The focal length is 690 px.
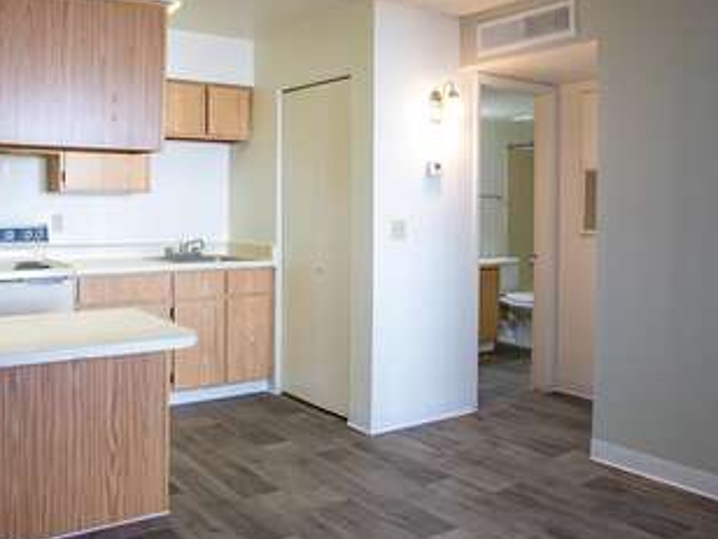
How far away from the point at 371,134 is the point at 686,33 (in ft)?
5.17

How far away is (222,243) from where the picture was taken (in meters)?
5.25

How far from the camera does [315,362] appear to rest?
15.0 ft

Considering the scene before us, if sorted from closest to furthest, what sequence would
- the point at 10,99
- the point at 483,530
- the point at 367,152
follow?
the point at 10,99 < the point at 483,530 < the point at 367,152

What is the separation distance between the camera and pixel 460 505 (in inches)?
128

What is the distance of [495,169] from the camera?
25.2ft

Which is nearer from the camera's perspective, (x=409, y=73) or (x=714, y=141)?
(x=714, y=141)

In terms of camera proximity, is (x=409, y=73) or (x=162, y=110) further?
(x=409, y=73)

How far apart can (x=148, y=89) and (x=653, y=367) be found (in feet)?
9.05

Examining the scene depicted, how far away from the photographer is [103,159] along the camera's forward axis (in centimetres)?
430

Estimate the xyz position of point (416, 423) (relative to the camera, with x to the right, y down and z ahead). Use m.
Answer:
(0.31, 0.91, 4.35)

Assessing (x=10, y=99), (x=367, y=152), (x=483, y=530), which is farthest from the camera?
(x=367, y=152)

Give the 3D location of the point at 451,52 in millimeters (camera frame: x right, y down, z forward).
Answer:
(549, -1358, 4360)

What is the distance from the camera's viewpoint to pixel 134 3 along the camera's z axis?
2.80 m

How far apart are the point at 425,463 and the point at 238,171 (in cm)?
253

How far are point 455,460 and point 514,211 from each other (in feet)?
13.8

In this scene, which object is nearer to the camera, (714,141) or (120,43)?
(120,43)

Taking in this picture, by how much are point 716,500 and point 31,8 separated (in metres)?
3.65

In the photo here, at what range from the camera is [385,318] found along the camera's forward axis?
4138 mm

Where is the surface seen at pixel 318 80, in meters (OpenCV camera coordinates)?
(-0.28, -1.22, 4.37)

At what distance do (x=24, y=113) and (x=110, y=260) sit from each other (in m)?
2.10

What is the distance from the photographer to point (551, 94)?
506 centimetres

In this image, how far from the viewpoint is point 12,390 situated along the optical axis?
7.94 ft
